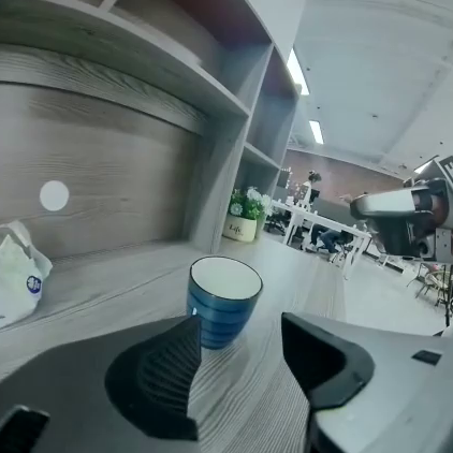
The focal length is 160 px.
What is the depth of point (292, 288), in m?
0.344
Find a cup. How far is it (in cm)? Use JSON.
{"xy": [222, 298], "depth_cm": 13.2}
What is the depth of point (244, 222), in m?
0.529
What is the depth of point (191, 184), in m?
0.411
